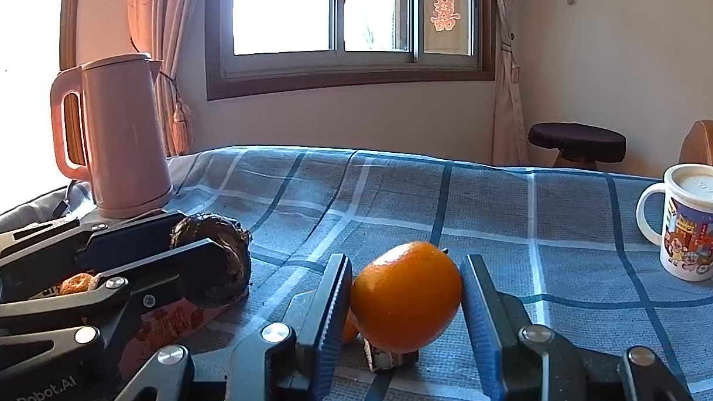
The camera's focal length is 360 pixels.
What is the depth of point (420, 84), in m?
1.862
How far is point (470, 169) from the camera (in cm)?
43.5
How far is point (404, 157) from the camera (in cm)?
46.5
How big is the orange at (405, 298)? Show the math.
Physical span ≈ 3.7 cm
Edges: (359, 329), (455, 265)
Apparent span = √((455 - 359)² + (329 - 265)²) = 115 px
